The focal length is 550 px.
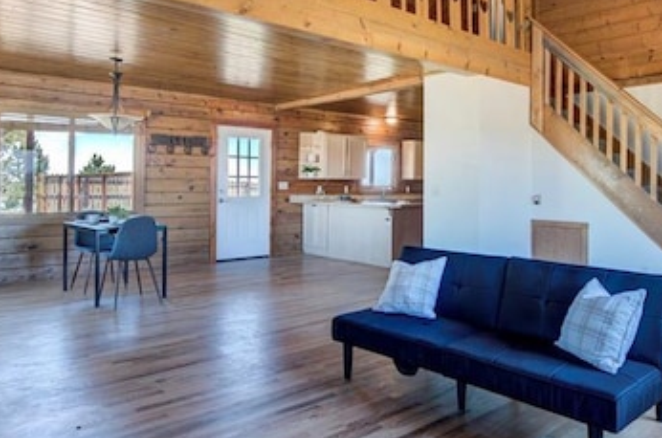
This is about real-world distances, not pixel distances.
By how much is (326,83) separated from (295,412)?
4780 millimetres

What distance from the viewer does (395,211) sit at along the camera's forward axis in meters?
7.53

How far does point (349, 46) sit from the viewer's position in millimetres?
4200

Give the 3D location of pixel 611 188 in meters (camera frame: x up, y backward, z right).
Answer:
(0.31, -5.24, 2.80)

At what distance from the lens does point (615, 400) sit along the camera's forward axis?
2.11 m

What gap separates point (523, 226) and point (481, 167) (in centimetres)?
84

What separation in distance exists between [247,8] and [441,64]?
201cm

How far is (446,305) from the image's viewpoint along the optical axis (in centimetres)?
331

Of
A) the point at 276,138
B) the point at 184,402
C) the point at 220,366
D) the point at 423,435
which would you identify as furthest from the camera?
the point at 276,138

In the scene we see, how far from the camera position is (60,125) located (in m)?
7.04

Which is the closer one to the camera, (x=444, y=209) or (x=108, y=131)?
(x=444, y=209)

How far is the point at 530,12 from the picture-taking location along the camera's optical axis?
19.5 ft

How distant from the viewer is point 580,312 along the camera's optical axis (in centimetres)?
254

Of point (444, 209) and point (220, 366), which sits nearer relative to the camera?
point (220, 366)

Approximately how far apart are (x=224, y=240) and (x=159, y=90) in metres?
2.30

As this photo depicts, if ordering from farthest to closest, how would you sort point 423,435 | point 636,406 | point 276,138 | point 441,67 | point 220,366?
1. point 276,138
2. point 441,67
3. point 220,366
4. point 423,435
5. point 636,406

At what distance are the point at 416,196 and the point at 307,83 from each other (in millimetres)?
3850

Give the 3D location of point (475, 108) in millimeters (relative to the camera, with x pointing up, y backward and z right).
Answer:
(1198, -5739, 1562)

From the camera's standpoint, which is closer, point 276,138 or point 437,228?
point 437,228

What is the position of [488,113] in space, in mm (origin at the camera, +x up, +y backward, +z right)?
(1143, -5767, 1716)

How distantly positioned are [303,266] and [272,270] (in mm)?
493

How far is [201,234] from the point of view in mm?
8223

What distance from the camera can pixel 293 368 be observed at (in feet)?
12.0
